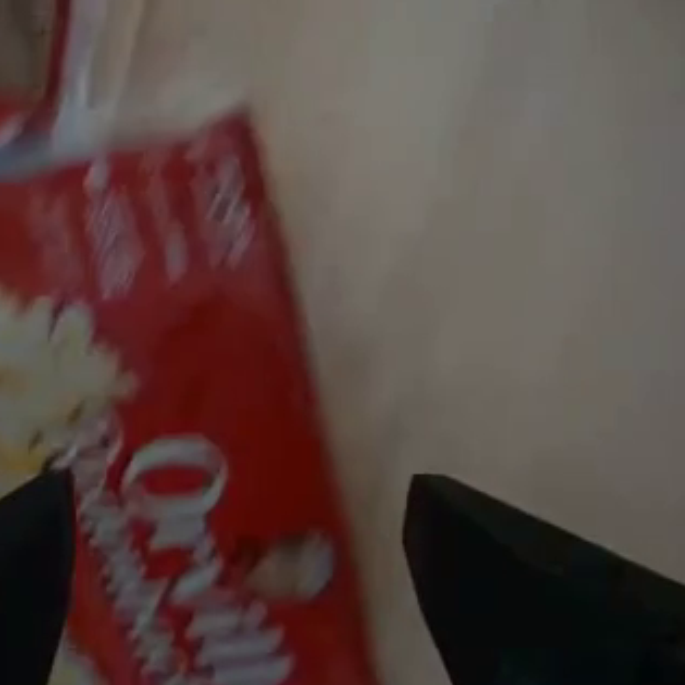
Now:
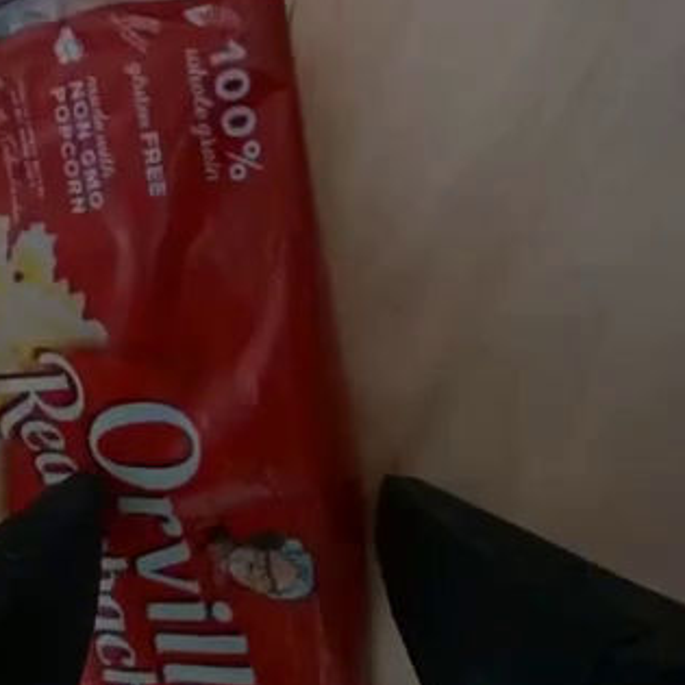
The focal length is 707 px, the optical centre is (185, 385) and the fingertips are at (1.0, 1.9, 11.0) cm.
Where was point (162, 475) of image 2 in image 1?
[193, 500]
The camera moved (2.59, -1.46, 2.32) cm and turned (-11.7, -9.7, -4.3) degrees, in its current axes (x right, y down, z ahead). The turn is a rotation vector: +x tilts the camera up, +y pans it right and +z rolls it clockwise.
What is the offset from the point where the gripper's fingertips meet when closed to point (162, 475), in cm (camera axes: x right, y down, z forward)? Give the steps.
In image 1: (193, 500)
Lens distortion: small
With the camera's turn undone = (193, 500) rotated by (11.7, 9.7, 4.3) degrees = (310, 360)
Disparity in x = 310 - 162 = 148 px
Pixels from centre = 310 - 185 = 125 px
Depth = (focal length × move right - pixels from centre × move ahead) / disparity = (707 × 2.59 - 125 × 2.32) / 148 = (1831.13 - 290) / 148 = 1541.13 / 148 = 10.4 cm
Right of the camera = (x - centre x) × depth / focal length = (162 - 185) × 10.4 / 707 = -0.3 cm
Down from the camera = (y - centre y) × depth / focal length = (475 - 385) × 10.4 / 707 = 1.3 cm
Offset = (right, down, depth) - fingertips = (-0.3, 1.3, 10.4) - (1.0, 1.9, 11.0) = (-1.3, -0.6, -0.6) cm
Between the fingers? yes
